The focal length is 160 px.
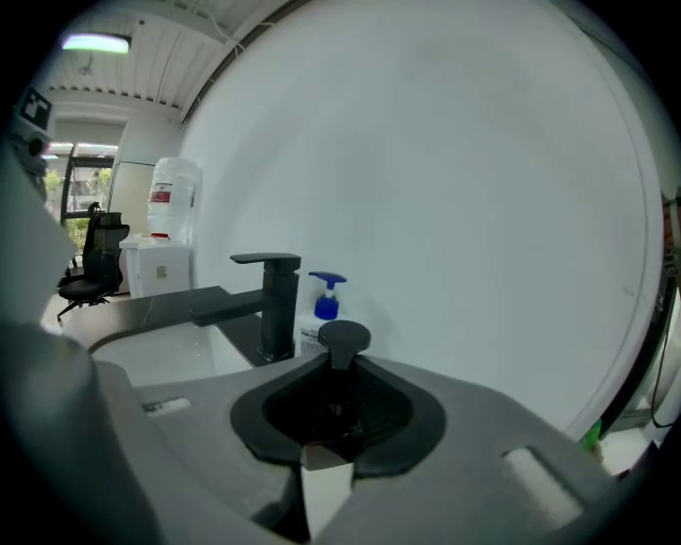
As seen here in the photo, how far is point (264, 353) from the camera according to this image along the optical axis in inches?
9.74

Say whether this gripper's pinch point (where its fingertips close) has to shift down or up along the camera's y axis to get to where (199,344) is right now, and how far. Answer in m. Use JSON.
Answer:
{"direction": "down", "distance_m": 0.109}

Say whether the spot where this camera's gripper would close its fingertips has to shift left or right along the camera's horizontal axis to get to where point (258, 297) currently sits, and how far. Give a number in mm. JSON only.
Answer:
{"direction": "left", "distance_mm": 109}

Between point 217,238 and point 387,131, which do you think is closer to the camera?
point 387,131

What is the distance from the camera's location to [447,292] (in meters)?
0.18

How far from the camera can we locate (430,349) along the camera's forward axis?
0.20 metres

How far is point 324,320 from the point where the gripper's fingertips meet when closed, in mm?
84

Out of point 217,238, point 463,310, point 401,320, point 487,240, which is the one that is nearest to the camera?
point 487,240

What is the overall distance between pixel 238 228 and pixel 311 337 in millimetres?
393

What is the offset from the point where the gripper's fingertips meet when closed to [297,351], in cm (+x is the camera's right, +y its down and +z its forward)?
(-5.3, 5.2, 9.3)

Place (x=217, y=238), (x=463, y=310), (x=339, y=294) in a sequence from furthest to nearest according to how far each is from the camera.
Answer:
1. (x=217, y=238)
2. (x=339, y=294)
3. (x=463, y=310)

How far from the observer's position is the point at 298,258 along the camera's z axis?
232mm

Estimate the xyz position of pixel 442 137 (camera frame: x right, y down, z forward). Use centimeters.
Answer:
(13.5, -18.2, 15.6)

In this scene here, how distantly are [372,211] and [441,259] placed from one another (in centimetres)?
11.3

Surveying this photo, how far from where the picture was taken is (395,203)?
202 millimetres

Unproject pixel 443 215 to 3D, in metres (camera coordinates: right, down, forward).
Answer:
(0.126, -0.072, 0.174)

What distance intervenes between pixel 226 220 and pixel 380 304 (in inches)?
20.94

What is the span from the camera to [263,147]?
1.089 feet

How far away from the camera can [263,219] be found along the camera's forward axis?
1.126 feet

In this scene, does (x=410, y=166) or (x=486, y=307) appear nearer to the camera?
(x=486, y=307)

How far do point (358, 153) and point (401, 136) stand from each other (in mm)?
71

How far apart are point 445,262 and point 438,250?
17 millimetres

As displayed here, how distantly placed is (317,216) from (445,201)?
0.646 ft

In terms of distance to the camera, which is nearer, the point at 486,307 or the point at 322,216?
the point at 486,307

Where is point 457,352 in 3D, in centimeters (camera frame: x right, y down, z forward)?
(15.7, 10.8, 17.9)

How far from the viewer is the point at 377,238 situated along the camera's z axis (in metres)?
0.22

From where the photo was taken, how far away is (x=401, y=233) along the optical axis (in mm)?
203
